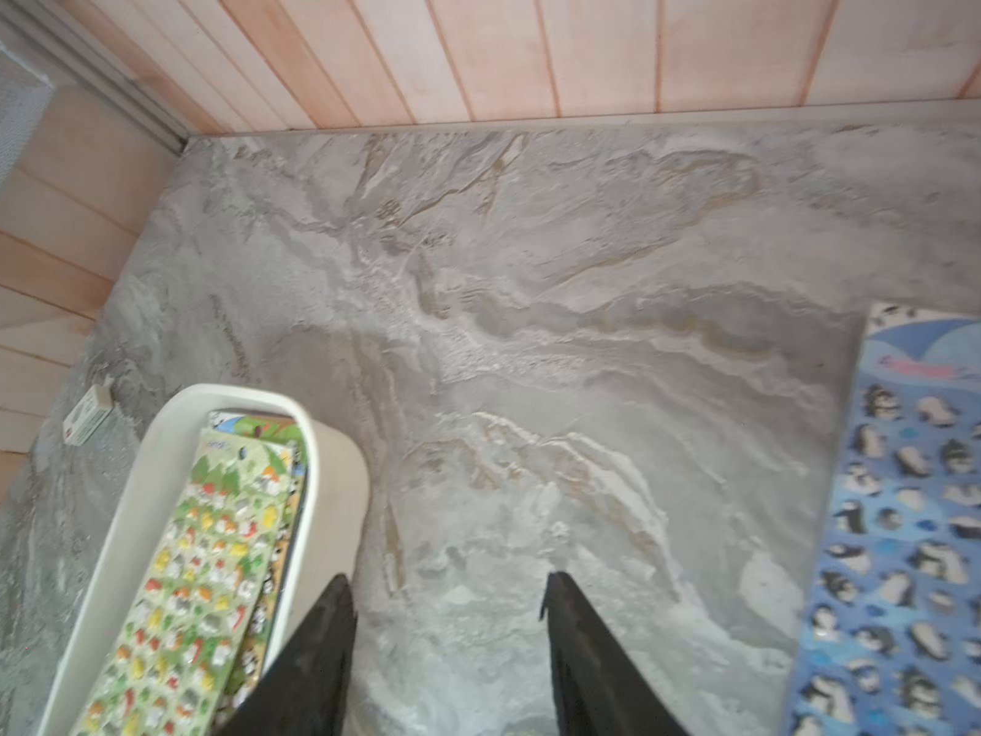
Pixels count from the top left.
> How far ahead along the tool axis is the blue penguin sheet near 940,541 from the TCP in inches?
1.9 in
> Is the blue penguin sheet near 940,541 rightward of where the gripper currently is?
yes
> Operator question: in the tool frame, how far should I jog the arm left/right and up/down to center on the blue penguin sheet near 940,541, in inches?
7.0 in to the right; 1.4 in down
